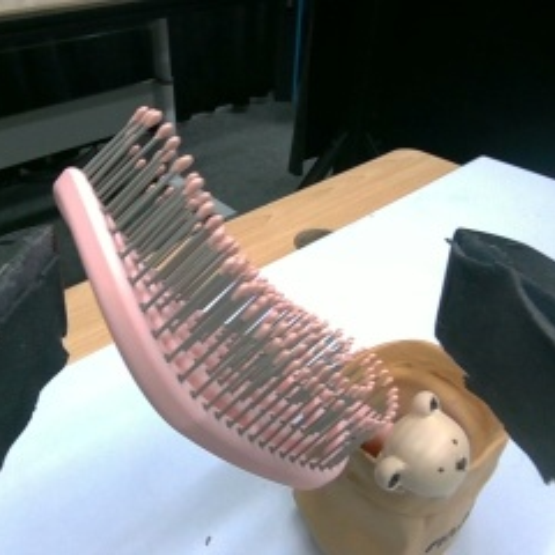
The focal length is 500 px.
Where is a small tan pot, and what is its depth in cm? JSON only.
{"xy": [366, 519], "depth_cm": 19.4}
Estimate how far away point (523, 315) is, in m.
0.082
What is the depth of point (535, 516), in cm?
24.3
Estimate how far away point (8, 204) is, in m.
1.831
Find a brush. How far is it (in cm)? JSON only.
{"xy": [255, 378], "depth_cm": 11.4}
